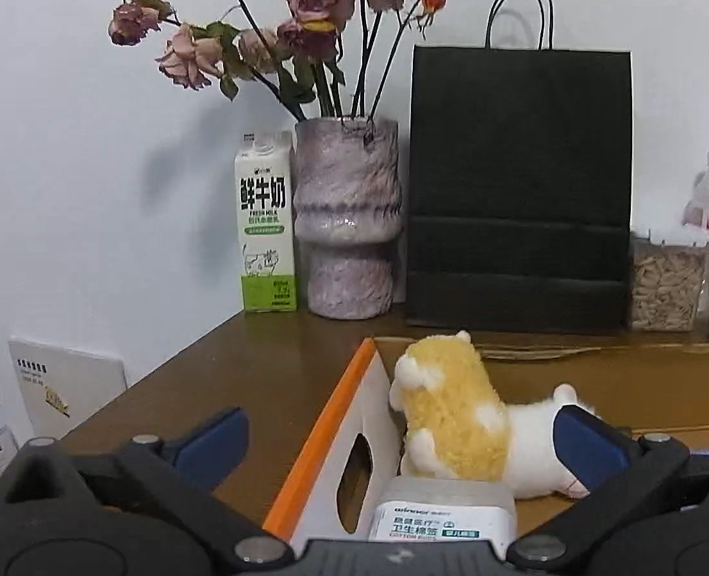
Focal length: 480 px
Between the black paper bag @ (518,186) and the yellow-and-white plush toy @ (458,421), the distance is 33.9cm.
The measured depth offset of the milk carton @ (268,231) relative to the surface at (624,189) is 14.6cm.
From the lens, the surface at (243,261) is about 61.2cm away.
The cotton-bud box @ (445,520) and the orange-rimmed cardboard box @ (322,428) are 6.9cm apart.
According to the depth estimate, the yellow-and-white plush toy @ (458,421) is 23.8cm from the camera.
